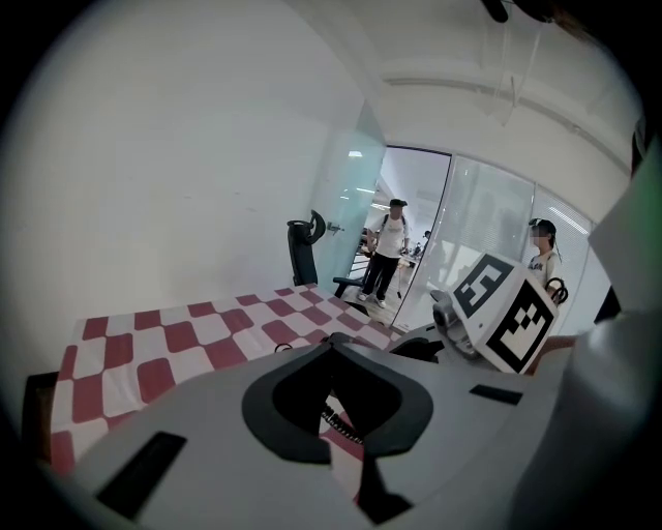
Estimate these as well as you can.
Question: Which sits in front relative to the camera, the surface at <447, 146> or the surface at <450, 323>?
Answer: surface at <450, 323>

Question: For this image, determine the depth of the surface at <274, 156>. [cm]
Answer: 85.0

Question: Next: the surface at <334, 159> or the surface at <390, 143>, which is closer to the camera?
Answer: surface at <334, 159>

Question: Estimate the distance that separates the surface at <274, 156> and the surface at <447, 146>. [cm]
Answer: 196.2

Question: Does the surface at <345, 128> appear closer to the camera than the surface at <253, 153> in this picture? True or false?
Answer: false

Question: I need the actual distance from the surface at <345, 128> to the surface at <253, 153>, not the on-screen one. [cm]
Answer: 94.7

